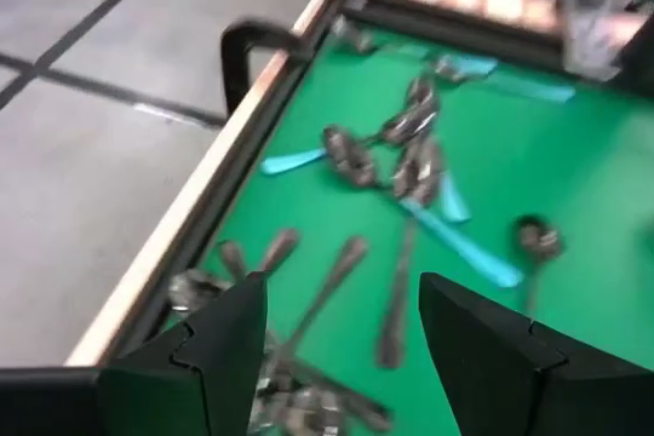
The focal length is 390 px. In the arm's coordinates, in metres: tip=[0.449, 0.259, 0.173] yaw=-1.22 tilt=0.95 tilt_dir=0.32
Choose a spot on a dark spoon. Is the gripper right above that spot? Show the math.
Dark spoon: pixel (539, 240)
Spot straight below the gripper: (313, 399)
Error right in the image ≈ 0.186 m
Error up in the image ≈ 0.124 m
Image right, in the arm's axes = (cos(yaw), sin(yaw)) = (cos(-1.22), sin(-1.22)) = (0.344, -0.939)
Image up, in the arm's axes = (-sin(yaw), cos(yaw)) = (0.939, 0.344)
Move = error right × image right + error up × image up = 0.186 × (0.344, -0.939) + 0.124 × (0.939, 0.344) = (0.180, -0.132) m
New position = tip + move = (0.449, 0.259) + (0.180, -0.132) = (0.629, 0.127) m
Length of the move = √(0.180² + (-0.132)²) = 0.223 m
Lined up (within 0.02 m)? 0.223 ≥ 0.02, so no
